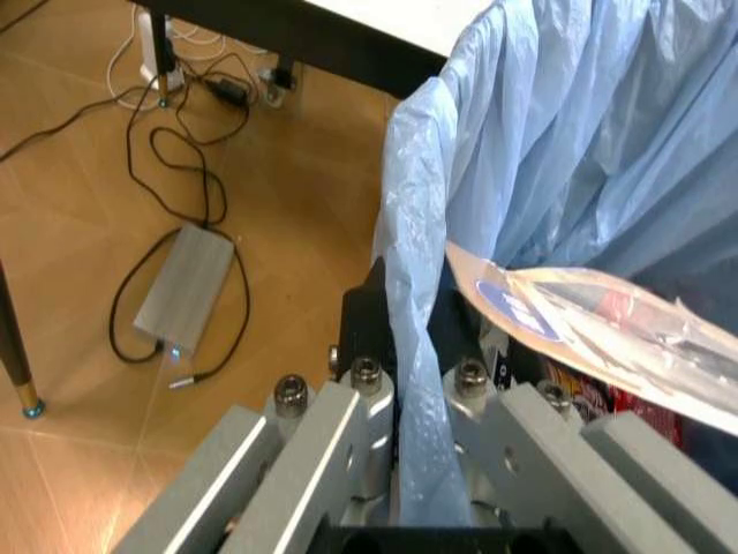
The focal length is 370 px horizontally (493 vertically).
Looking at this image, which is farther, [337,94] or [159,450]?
[337,94]

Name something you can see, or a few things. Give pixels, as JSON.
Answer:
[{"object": "puffy light-blue bag", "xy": [554, 139]}]

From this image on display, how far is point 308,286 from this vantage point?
105.0cm

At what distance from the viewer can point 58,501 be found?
0.692 m

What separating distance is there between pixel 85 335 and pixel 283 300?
441mm

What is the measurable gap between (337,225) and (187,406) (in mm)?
572

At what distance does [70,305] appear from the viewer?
837 mm

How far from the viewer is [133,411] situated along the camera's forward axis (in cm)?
79.1

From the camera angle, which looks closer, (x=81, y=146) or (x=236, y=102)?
(x=81, y=146)

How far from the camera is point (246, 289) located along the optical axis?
0.989 m

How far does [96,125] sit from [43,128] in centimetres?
11.7

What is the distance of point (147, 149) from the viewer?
106.6cm

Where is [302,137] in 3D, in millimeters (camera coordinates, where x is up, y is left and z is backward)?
(364, 219, -1287)

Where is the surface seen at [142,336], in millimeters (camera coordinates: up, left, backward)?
(-99, 517, -858)

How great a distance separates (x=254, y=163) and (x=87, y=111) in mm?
465

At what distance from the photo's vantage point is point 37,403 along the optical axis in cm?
72.4

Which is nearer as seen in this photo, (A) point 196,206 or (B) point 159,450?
(B) point 159,450

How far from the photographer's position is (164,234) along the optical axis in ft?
3.202
